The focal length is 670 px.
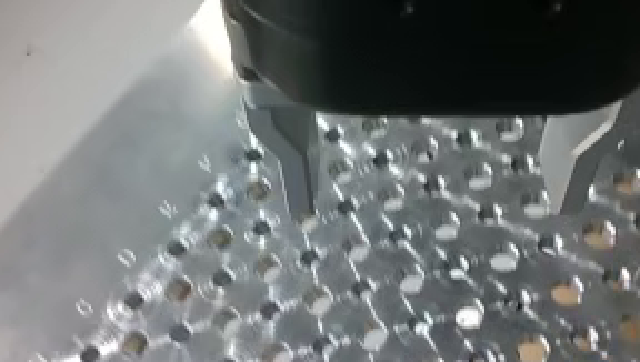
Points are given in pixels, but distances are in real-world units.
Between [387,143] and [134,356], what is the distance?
103 millimetres

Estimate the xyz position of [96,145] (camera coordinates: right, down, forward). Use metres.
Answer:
(-0.080, -0.013, 0.252)

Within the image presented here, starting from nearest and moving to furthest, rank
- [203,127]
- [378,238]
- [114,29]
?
[378,238] < [203,127] < [114,29]

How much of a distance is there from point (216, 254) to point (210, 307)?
0.057ft

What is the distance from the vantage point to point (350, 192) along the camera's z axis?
0.717 ft

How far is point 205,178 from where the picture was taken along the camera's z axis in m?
0.234

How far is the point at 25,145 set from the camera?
0.260m

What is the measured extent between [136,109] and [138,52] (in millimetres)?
28

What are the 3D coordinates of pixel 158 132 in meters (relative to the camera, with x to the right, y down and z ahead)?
(-0.057, -0.018, 0.248)

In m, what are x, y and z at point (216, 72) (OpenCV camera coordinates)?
(-0.038, -0.041, 0.256)

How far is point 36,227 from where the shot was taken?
0.793 ft

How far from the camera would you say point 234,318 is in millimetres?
208

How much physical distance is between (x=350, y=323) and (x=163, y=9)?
0.153 m

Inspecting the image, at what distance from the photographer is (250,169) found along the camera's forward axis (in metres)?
0.231

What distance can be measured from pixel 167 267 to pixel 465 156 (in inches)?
4.01

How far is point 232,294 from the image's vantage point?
0.695ft

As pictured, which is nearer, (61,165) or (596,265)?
(596,265)

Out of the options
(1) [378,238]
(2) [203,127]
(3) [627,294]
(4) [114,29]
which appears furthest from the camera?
(4) [114,29]

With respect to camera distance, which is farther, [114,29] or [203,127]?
[114,29]

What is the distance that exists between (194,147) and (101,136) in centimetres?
3.8

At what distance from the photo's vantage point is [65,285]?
0.228 metres

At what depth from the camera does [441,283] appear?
0.197 m

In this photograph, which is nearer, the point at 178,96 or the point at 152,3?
the point at 178,96
